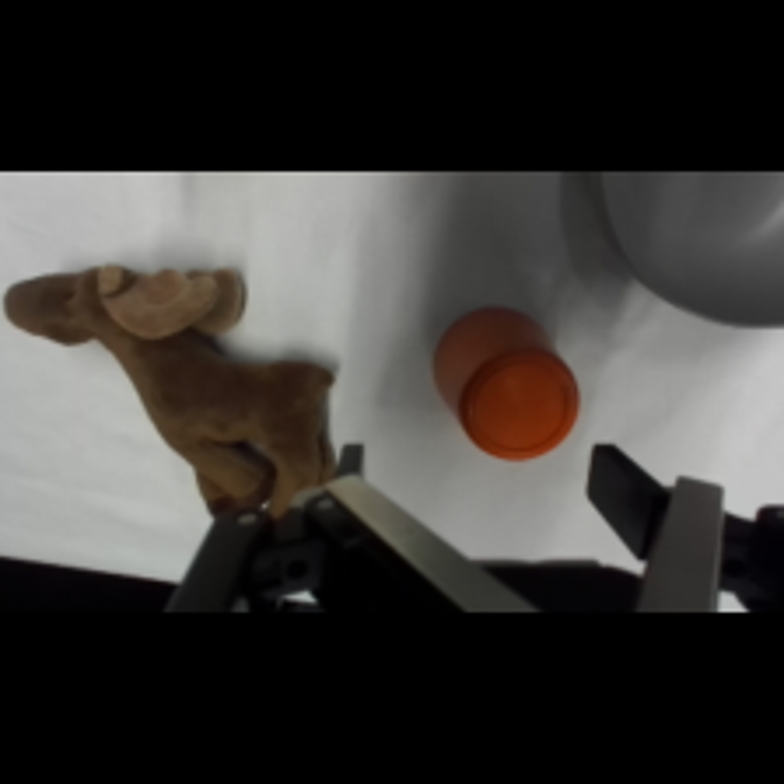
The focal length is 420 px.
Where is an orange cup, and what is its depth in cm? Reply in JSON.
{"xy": [495, 369], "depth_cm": 20.7}
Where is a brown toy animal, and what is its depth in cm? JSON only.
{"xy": [208, 407], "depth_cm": 24.3}
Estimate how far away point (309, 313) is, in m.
0.275
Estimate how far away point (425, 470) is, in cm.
30.4
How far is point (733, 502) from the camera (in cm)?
29.9
